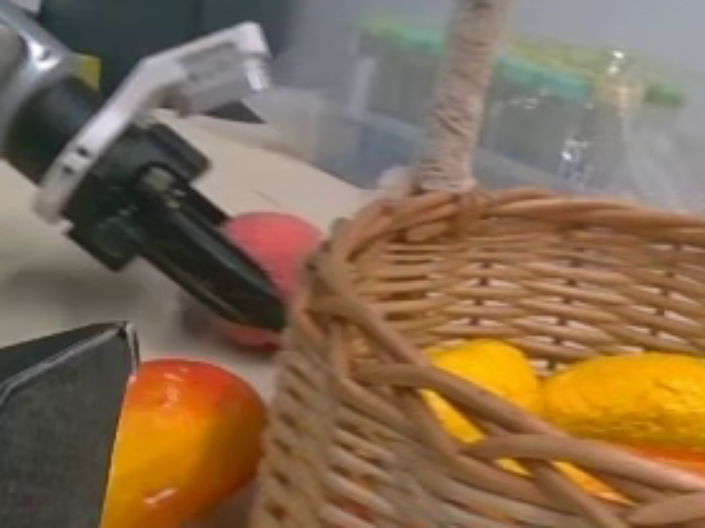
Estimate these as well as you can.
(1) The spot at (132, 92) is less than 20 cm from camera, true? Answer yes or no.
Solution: no
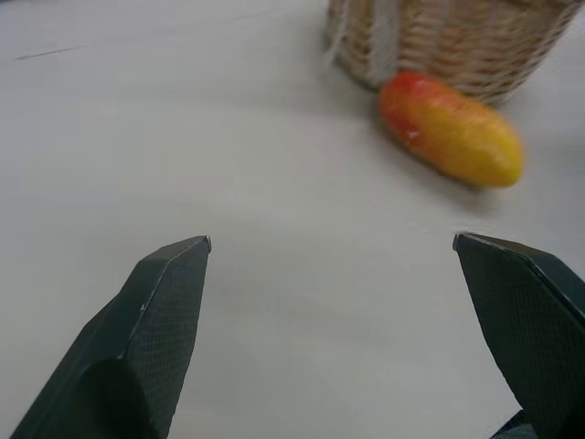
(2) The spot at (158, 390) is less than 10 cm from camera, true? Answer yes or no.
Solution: yes
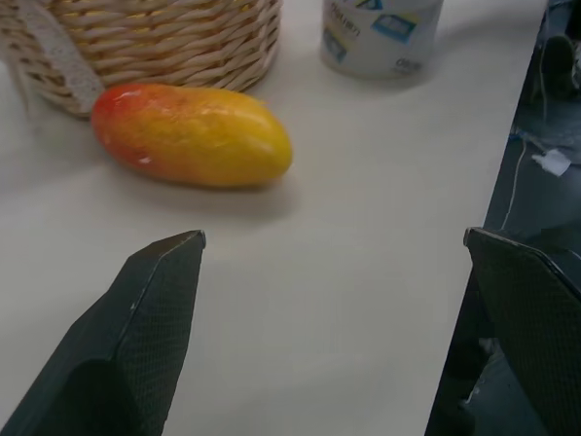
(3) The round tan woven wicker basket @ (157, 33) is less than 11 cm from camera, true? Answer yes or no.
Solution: no
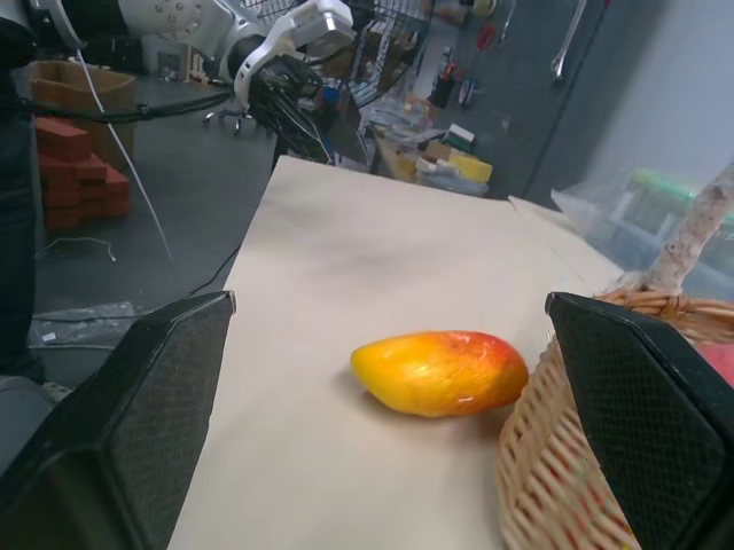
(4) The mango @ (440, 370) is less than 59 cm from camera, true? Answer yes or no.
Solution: yes
